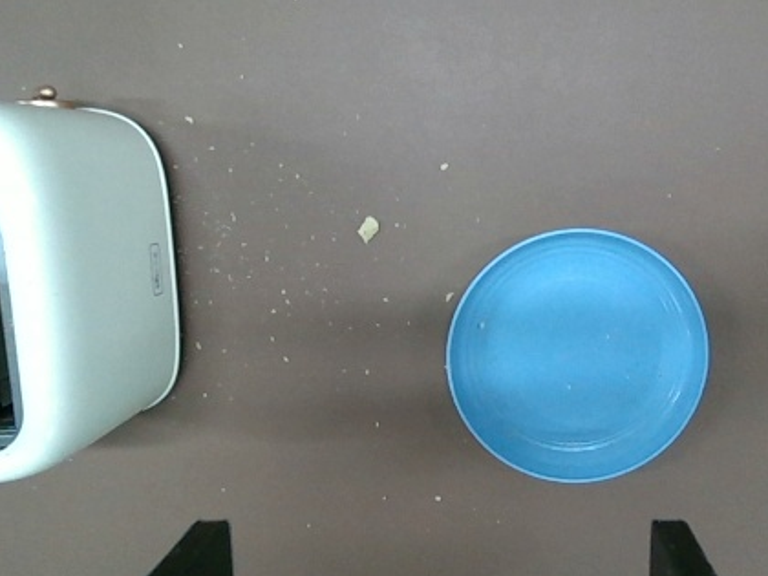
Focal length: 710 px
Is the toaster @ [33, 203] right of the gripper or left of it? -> left
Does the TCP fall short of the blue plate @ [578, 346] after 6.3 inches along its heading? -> yes
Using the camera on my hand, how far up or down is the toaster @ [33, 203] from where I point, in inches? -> 3.0 inches up
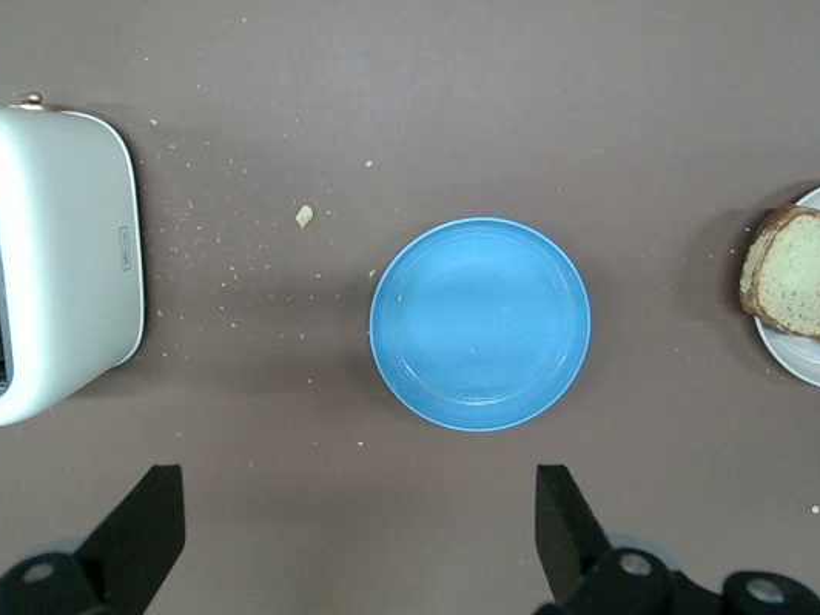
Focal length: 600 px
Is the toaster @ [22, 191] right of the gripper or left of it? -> left
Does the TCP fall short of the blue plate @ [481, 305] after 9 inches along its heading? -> yes
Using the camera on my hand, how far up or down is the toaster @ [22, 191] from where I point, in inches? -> 3.2 inches up
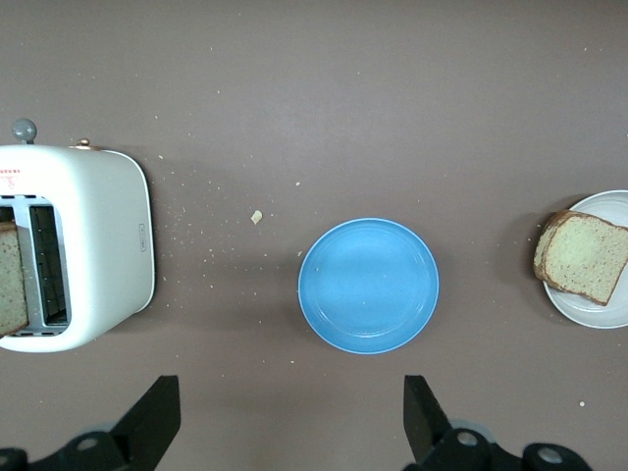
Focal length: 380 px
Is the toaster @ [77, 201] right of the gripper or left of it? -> left
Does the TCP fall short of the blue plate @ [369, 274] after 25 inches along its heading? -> no
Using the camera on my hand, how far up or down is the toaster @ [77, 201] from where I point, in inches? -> 3.2 inches up
